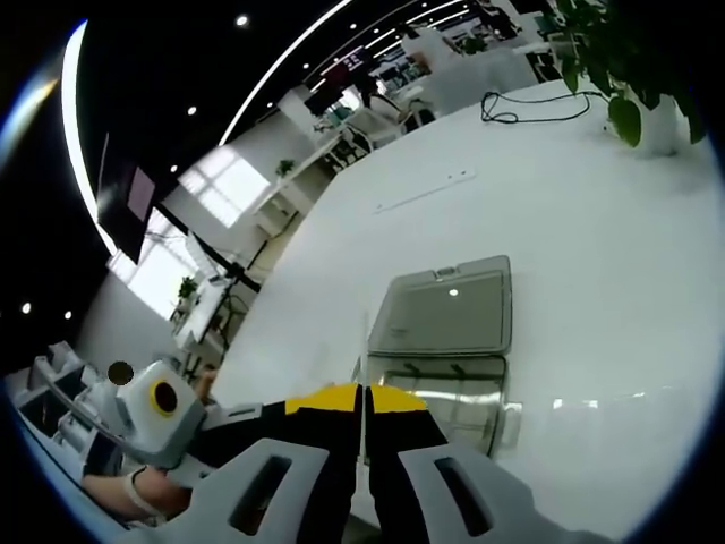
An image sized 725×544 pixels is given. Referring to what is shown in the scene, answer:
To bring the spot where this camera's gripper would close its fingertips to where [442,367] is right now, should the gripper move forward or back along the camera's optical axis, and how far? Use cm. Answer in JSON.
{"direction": "forward", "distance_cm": 9.5}

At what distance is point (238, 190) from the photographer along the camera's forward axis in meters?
4.46

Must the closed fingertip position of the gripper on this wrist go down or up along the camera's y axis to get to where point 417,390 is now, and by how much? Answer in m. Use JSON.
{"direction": "down", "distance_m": 0.062}

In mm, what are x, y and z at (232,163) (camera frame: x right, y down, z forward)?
(-2931, -2557, 4374)

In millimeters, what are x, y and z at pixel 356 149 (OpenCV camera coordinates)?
(-127, -2279, 3823)

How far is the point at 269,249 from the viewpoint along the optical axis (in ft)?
14.88

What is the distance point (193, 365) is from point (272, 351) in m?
3.76

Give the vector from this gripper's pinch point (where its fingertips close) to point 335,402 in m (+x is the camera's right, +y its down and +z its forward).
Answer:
(-0.015, -0.012, -0.040)

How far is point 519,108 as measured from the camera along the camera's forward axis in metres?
0.47

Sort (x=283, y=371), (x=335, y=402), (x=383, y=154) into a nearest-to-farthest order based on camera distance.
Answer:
(x=335, y=402), (x=283, y=371), (x=383, y=154)

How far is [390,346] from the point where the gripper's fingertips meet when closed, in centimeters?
14.2

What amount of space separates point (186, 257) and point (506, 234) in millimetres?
4954

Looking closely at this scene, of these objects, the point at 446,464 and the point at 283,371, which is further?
the point at 283,371

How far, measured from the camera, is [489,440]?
0.506ft

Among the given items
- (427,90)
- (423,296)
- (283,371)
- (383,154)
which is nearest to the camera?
(423,296)

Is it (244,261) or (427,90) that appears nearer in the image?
(427,90)

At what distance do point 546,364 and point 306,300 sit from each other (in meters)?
0.47

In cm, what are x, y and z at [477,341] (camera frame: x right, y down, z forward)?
(10.7, 6.0, 20.1)

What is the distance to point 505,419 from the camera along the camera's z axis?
0.16 metres

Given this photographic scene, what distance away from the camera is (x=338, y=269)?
0.53 meters

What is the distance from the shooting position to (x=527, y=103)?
0.46m

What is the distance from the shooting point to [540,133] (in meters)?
0.35

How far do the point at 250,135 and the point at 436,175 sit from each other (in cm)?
598.1

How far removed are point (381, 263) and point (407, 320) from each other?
17.4 centimetres

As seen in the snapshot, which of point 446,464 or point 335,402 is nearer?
point 446,464

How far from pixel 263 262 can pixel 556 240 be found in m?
4.57

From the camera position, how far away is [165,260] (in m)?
3.39
